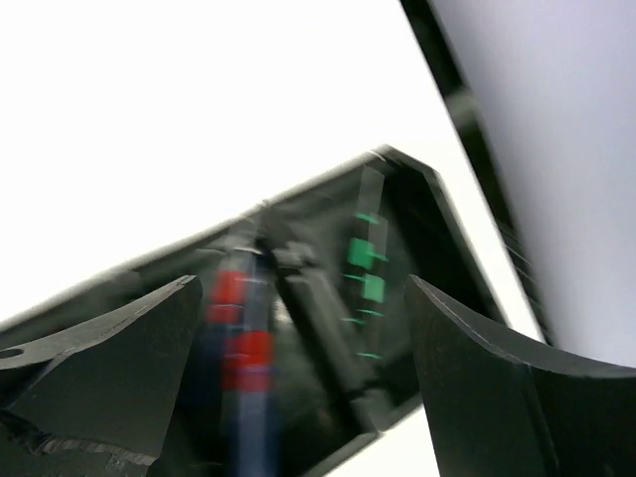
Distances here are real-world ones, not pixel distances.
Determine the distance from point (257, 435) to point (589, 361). 21.0 centimeters
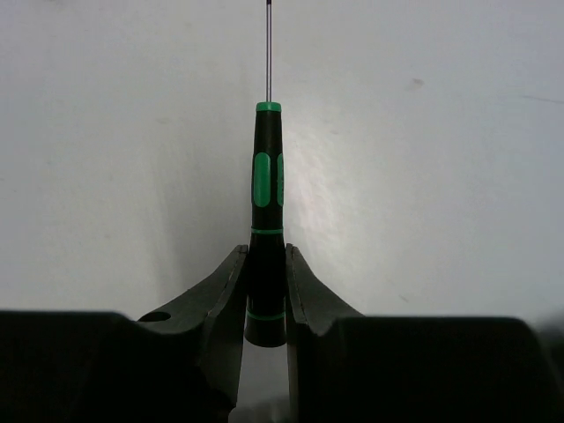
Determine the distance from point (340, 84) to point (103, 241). 19.4 centimeters
